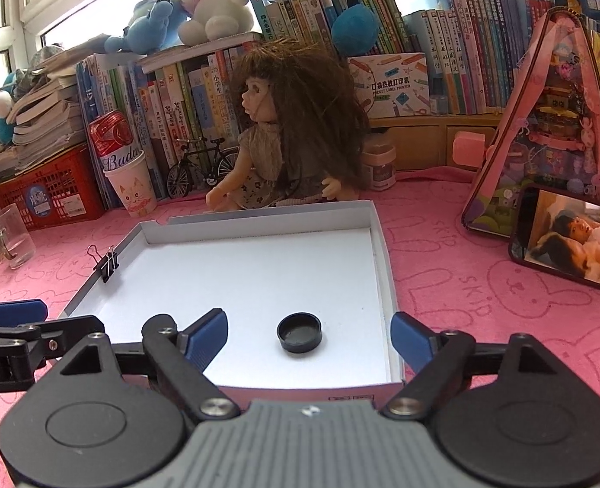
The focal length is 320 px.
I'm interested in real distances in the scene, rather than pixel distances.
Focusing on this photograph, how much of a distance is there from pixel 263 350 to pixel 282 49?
32.3 cm

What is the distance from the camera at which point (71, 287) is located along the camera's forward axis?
0.348 meters

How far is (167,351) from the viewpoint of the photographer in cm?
7.8

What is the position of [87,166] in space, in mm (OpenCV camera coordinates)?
(-412, -145, 513)

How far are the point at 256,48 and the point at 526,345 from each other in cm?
39.0

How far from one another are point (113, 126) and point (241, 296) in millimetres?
348

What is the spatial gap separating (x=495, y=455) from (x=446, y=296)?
23.7 centimetres

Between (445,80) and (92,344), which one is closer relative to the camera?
(92,344)

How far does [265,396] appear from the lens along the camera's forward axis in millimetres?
175

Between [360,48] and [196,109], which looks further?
[196,109]

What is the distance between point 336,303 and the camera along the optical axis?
0.890 feet

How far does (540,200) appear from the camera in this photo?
0.794ft

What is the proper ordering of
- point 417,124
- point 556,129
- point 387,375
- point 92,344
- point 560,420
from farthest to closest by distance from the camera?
point 417,124, point 556,129, point 387,375, point 92,344, point 560,420

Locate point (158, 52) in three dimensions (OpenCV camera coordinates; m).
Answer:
(-0.243, -0.322, 0.439)

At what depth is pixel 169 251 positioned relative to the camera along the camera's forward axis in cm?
38.4

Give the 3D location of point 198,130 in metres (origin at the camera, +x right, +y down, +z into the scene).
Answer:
(-0.178, -0.196, 0.518)

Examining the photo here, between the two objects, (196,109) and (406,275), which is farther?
(196,109)

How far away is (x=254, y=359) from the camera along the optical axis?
0.233 m

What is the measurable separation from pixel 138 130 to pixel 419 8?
0.536 metres

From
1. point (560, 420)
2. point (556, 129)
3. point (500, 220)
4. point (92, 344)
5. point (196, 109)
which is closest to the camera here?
point (560, 420)

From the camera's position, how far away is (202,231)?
388mm

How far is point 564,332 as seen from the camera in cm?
19.0

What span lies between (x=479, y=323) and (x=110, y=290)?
0.372 metres
